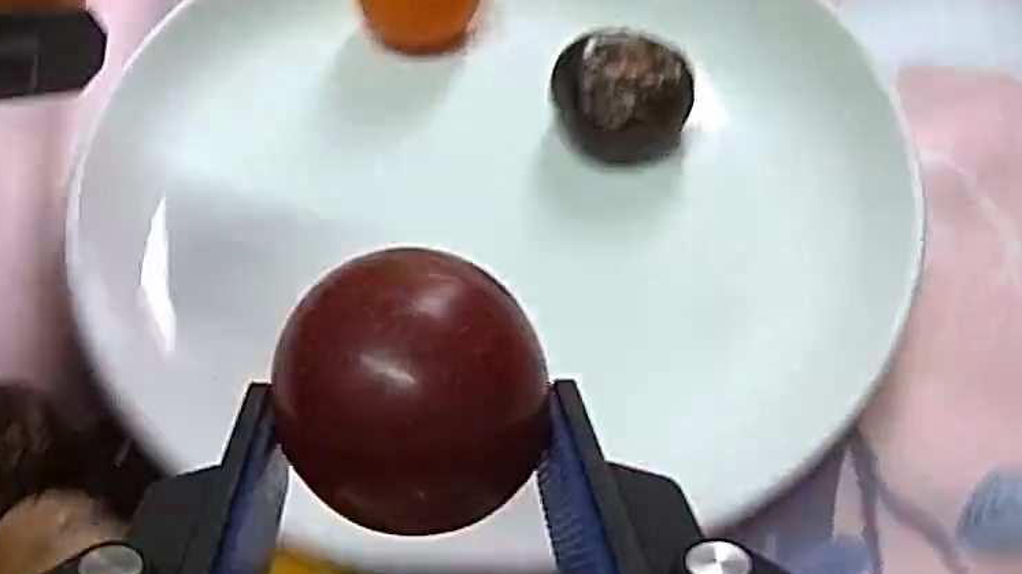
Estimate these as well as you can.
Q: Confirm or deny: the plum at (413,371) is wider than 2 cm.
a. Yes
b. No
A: a
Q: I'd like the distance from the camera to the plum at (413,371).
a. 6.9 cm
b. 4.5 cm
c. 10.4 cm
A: c
